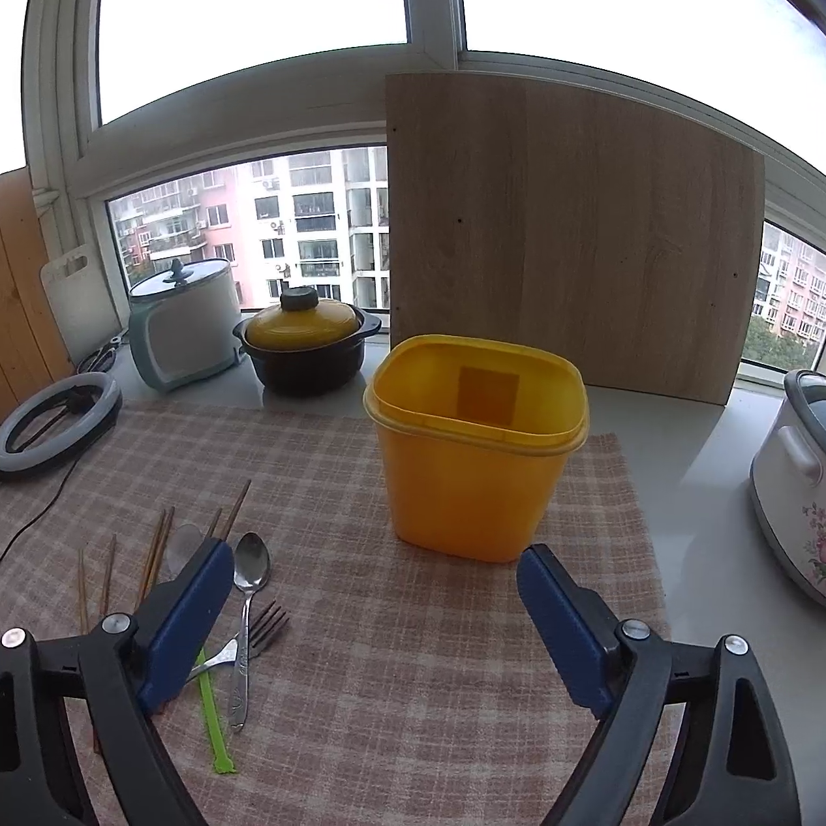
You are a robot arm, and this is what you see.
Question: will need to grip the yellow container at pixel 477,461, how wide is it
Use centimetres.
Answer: 12.1 cm

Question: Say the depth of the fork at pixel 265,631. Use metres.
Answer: 0.265 m

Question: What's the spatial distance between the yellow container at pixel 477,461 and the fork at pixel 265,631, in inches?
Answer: 7.7 in

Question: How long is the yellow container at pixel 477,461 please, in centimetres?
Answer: 17.3 cm

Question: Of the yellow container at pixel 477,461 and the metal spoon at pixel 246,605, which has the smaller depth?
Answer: the yellow container

